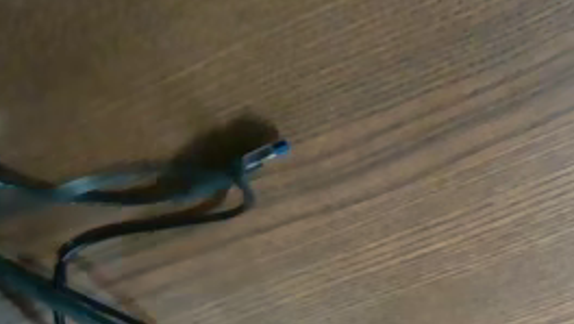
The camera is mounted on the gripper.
Prompt: Can you tell how far the spot at pixel (98, 111) is from the camera, in cm? Digits only.
Response: 27.3

Prompt: What's the distance to the spot at pixel (451, 209) from the camera position, in cm? Digits only.
Response: 25.1

Prompt: Let me know the depth of the spot at pixel (281, 303). Use cm. Digits only.
Response: 27.9

Prompt: How far is the spot at pixel (392, 203) to the spot at pixel (451, 209), in cm? Digits only.
Response: 2.1

Prompt: The spot at pixel (177, 231) is how far from the camera, in cm? Digits only.
Response: 28.0

Prompt: how far between the spot at pixel (177, 231) and the spot at pixel (246, 129)
Use cm. Digits only.
Response: 5.1

